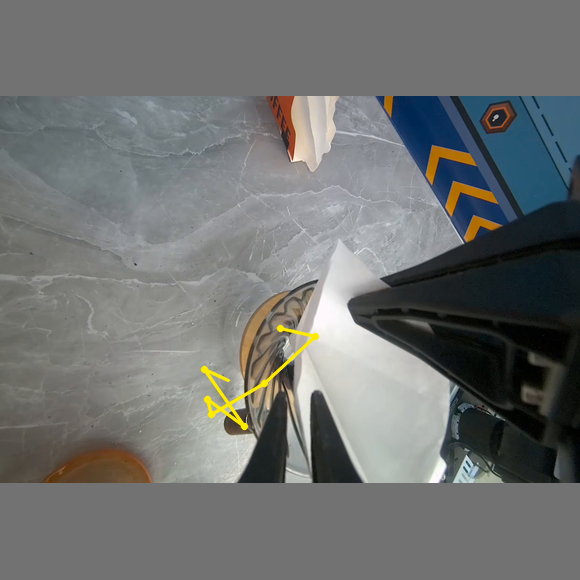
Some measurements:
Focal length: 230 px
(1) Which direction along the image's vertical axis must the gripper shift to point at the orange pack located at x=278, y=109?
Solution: up
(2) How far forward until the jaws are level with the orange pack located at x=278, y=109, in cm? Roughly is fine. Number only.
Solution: 33
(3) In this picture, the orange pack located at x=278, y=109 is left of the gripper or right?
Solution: left
